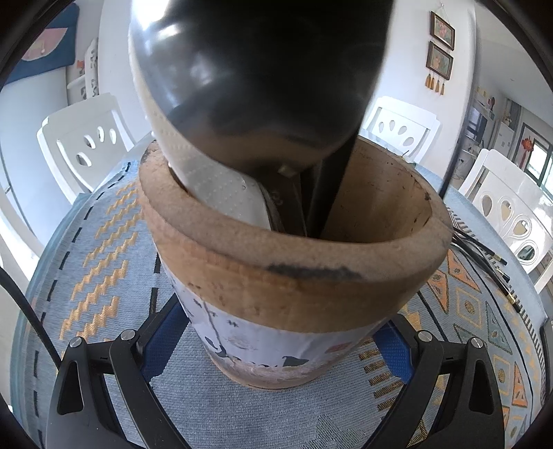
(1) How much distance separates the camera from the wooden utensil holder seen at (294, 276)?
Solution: 3.1 cm
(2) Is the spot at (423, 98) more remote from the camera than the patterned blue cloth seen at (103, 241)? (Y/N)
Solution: Y
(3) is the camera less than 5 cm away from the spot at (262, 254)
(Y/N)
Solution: Y
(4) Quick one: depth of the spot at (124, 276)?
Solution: 14.8 cm
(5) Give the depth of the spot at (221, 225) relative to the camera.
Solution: 3.5 cm
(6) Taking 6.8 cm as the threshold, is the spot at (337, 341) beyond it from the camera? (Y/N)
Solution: N
